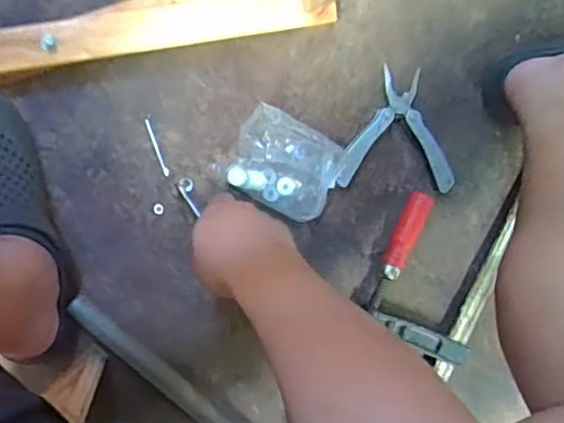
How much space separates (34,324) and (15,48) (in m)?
0.276

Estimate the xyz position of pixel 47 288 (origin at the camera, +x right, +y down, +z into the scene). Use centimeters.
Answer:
(-23.0, 7.5, 57.2)

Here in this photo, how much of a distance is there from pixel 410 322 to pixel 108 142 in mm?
407

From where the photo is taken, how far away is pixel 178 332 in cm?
66.9

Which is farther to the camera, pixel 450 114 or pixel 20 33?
pixel 450 114

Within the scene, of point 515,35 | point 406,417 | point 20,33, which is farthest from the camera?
point 515,35

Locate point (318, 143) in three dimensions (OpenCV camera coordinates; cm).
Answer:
(4.0, -7.4, 65.0)

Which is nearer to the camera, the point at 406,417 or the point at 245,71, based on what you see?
the point at 406,417

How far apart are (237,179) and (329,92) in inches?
5.84

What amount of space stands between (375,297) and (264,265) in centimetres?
27.3

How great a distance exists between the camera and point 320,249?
27.58 inches

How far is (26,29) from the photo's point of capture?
1.956ft

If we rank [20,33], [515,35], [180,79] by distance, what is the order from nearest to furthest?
[20,33] → [180,79] → [515,35]

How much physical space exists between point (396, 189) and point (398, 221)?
1.55 inches

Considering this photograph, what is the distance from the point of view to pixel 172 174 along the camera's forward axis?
0.661m

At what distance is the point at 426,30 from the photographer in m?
0.698

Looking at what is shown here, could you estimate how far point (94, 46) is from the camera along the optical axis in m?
0.609

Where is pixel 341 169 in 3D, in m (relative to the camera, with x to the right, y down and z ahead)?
(0.067, -0.047, 0.672)

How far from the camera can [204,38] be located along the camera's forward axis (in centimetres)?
63.8

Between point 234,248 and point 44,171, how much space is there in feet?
0.900

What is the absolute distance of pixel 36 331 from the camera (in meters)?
0.570

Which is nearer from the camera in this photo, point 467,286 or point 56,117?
point 56,117

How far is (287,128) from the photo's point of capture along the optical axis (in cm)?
63.6
